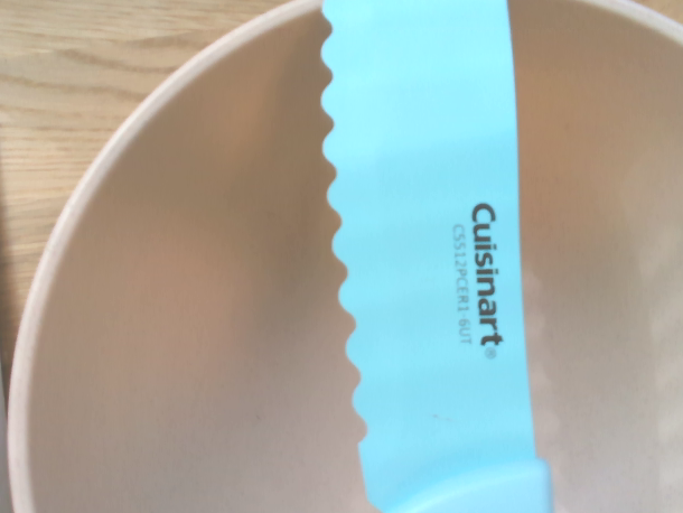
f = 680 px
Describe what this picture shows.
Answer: A light blue Cuisinart knife with a scalloped edge lies across a round beige bowl on a wooden surface.
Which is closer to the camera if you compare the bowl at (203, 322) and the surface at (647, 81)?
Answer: surface at (647, 81)
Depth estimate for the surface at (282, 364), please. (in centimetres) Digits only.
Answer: 20.7
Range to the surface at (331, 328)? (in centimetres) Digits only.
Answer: 21.2
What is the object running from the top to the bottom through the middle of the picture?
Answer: It is a light blue serrated knife.
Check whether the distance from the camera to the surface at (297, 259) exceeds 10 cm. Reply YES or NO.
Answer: YES
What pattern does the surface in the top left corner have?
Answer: Wood grain
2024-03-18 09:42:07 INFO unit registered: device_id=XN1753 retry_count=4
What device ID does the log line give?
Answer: The device ID is XN1753.
